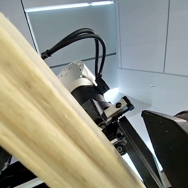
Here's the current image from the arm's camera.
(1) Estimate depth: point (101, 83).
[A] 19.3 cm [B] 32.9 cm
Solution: A
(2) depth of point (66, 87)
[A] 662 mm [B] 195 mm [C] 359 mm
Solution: B
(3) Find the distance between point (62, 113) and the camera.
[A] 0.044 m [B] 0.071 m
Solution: B
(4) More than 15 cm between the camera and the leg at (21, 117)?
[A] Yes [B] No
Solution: B
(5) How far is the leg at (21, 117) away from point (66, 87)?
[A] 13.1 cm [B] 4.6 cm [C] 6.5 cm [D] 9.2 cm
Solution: A
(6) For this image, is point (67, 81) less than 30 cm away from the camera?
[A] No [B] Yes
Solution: B
